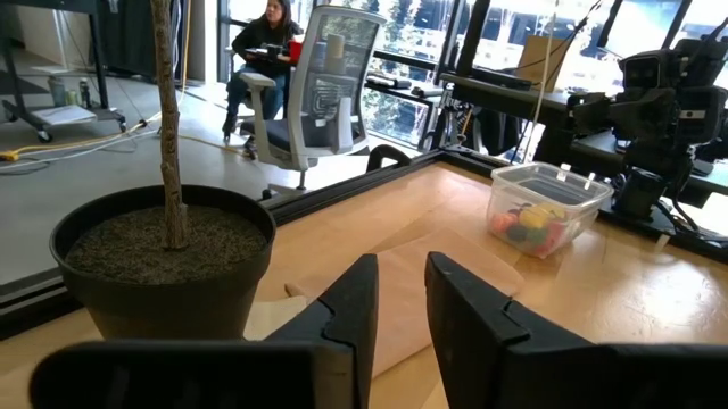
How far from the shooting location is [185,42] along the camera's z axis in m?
4.53

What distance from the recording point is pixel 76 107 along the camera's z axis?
2.86 meters

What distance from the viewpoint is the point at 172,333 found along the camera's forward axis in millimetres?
201

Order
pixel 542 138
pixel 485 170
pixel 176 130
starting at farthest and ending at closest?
pixel 542 138 > pixel 485 170 > pixel 176 130

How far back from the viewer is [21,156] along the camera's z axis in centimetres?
233.0

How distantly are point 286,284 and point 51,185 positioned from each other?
247.3 cm

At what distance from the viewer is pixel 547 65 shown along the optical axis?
97.3 cm

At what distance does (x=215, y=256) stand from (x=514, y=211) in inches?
14.99

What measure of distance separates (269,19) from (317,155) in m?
1.73

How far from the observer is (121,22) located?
13.093 ft

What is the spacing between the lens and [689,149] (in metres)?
0.55

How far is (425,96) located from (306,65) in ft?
2.66

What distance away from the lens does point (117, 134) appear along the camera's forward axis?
291.5 centimetres

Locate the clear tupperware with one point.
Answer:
[560,185]

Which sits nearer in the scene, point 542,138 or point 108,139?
point 542,138

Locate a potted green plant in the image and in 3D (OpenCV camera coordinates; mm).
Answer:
(165, 267), at (-119, 35, 215)

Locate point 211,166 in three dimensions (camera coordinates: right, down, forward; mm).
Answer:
(-1168, -307, 2738)

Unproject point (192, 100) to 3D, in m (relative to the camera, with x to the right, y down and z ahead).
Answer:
(-2.031, -1.246, 4.253)

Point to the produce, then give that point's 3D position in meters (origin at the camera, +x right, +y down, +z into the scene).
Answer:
(531, 225), at (0.209, 0.023, 0.466)

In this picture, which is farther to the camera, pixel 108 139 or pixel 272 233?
pixel 108 139
